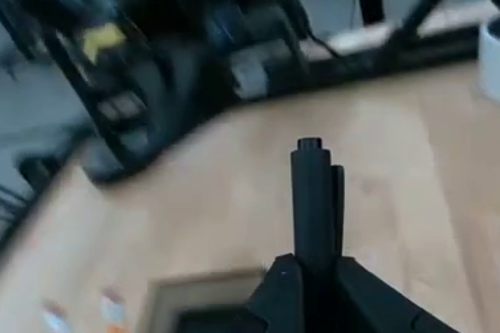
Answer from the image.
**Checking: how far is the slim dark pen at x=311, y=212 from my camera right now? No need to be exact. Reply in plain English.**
It's roughly 10 centimeters from the lens.

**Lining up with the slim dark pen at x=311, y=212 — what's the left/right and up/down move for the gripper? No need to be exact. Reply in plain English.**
Move the gripper 0 centimeters to the left and 2 centimeters up.

